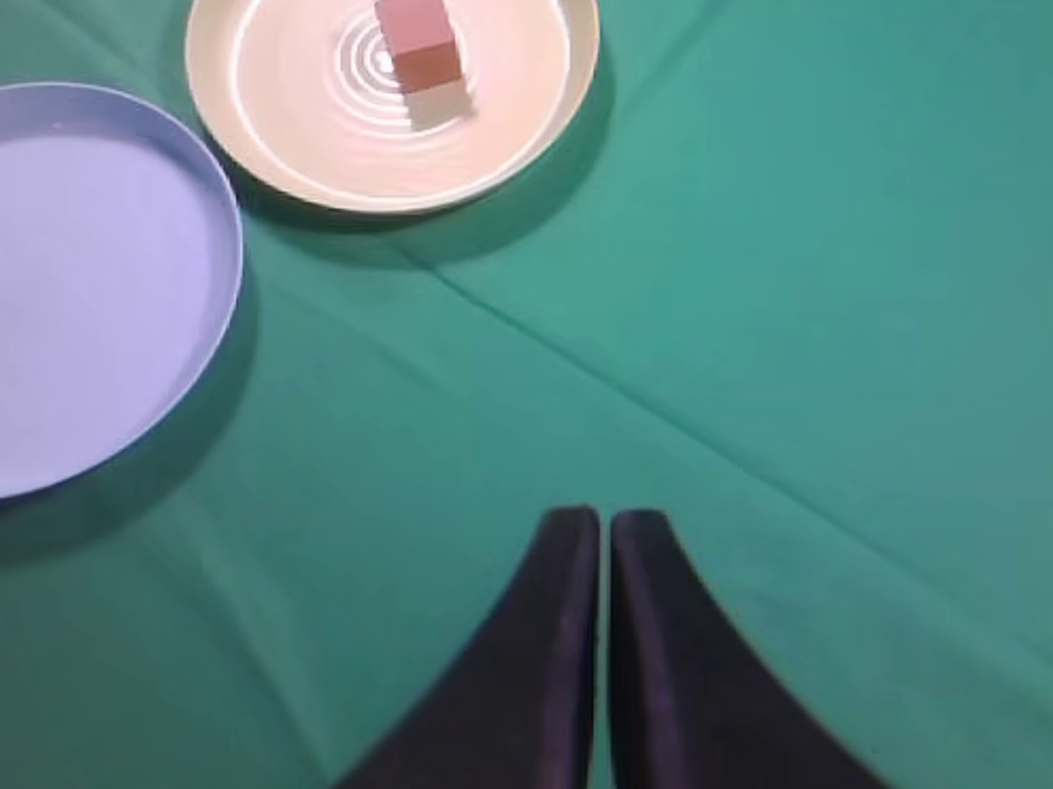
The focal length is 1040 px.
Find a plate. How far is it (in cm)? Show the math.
Pixel: (271, 120)
Opposite edges: (186, 44), (598, 44)
Apparent size = 598 - 186 = 412 px
True size: about 19.5 cm
Distance = focal length * true size / apparent size = 1040 * 19.5 / 412 = 49.2 cm
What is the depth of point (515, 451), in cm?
43.1
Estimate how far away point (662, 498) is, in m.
0.424
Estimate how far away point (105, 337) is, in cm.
44.4
